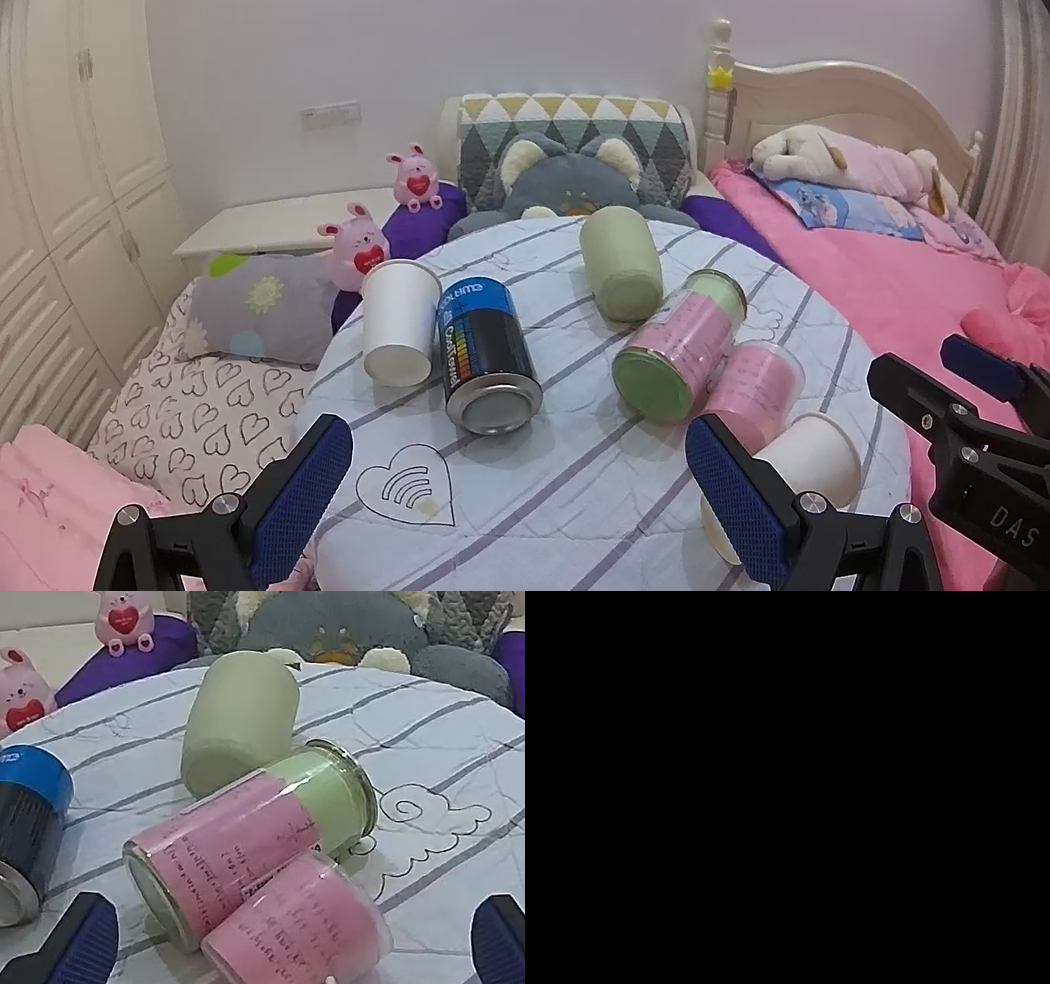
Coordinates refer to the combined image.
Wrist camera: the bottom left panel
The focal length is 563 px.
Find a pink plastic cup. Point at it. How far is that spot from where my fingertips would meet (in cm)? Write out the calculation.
Where the fingertips would meet: at (297, 911), depth ≈ 12.9 cm
Pink plastic cup: at (294, 934), depth ≈ 23.2 cm
Ahead = object depth - fingertip depth = 23.2 - 12.9 = 10.3 cm
Right of the fingertips ≈ 0.0 cm
Down from the fingertips ≈ 4.0 cm
Distance = √(ahead² + right² + down²) = √(10.3² + 0.0² + 4.0²) = 11.0 cm
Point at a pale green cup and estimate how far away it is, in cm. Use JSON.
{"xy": [239, 726], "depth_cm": 36.8}
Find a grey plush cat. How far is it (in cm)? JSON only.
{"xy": [340, 625], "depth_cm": 96.7}
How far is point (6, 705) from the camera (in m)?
0.683
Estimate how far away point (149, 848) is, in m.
0.265
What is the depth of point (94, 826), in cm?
37.4
